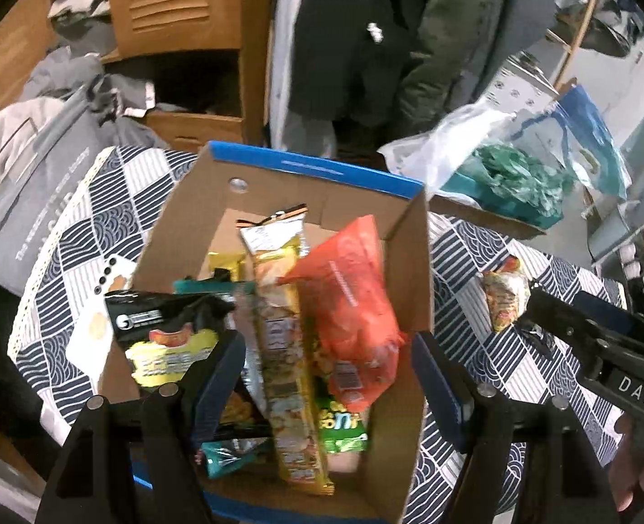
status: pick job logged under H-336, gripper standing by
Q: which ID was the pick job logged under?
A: H-336
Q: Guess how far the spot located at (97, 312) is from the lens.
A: 25.5 centimetres
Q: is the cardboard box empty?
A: No, it has packs in it.
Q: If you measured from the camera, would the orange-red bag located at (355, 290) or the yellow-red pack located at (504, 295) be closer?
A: the orange-red bag
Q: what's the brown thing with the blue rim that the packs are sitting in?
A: It's an open cardboard box.
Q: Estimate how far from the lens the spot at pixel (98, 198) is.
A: 31.6 centimetres
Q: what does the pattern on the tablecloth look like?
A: It's a patchwork of navy and white blocks with stripes and wave-like arcs.
